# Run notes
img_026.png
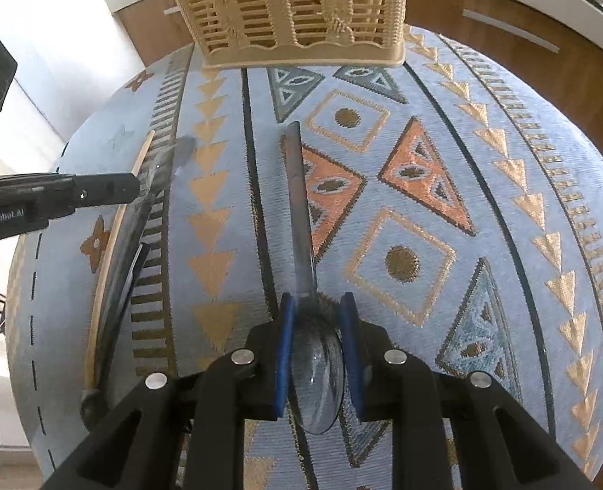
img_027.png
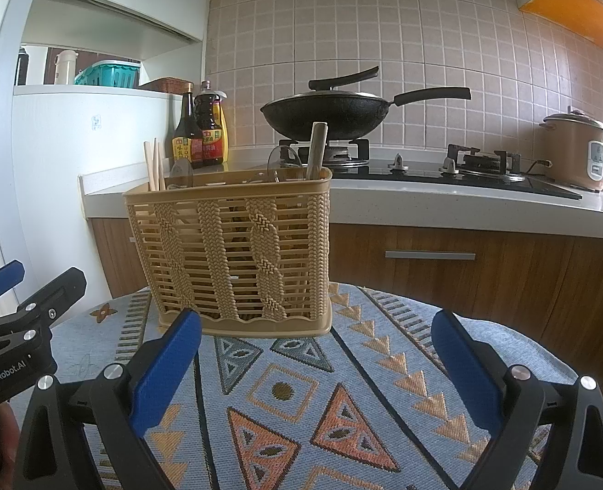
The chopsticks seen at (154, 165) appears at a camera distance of 260 mm.
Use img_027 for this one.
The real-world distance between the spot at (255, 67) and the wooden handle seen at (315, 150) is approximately 836 mm.
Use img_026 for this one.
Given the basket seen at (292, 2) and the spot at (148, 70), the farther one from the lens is the spot at (148, 70).
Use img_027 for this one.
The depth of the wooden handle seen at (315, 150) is 253 mm.
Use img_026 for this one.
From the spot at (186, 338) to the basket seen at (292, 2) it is 225 mm.
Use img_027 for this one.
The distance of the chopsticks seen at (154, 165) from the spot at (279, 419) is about 262 mm.
